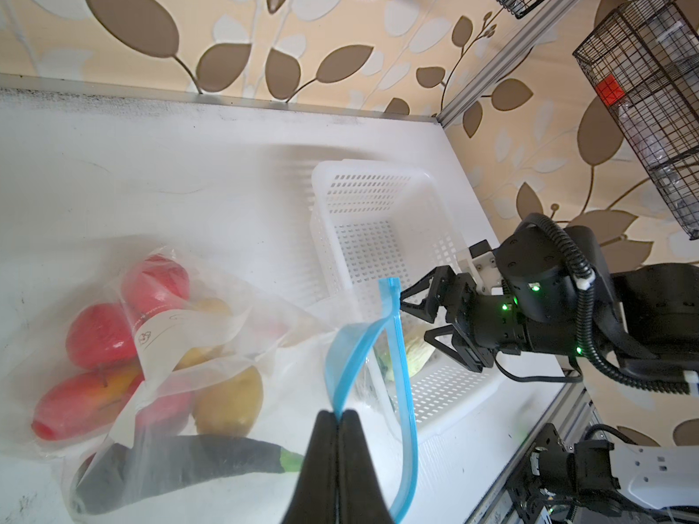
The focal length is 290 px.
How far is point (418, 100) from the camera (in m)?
0.76
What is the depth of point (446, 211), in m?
0.52
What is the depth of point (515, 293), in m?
0.25
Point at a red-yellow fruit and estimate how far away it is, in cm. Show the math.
Location: (81, 408)
Opposite edges: (79, 374), (95, 430)
Apparent size = √((95 − 79)² + (430 − 374)²) = 58 px
True size ≈ 4.8 cm
Depth = focal length × true size ÷ apparent size = 290 × 4.8 ÷ 58 = 24.0 cm
